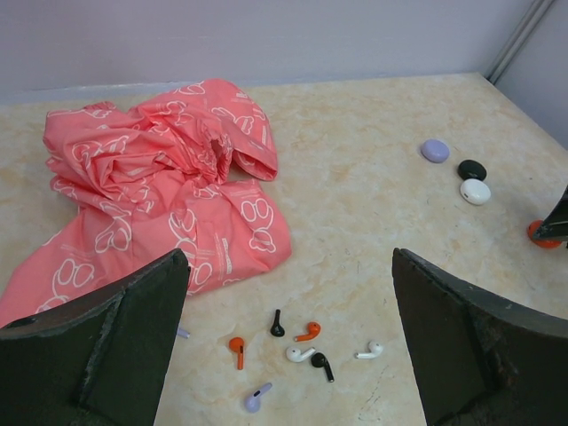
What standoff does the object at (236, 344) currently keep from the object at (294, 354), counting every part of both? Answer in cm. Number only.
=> 4.6
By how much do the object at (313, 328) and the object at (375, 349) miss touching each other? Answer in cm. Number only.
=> 4.7
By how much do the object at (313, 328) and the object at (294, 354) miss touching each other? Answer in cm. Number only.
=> 0.9
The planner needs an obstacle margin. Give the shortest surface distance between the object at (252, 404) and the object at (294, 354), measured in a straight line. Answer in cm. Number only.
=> 3.2
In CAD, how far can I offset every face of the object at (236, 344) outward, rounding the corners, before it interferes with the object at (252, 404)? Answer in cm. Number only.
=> 2.6
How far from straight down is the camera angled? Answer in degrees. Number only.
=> 39
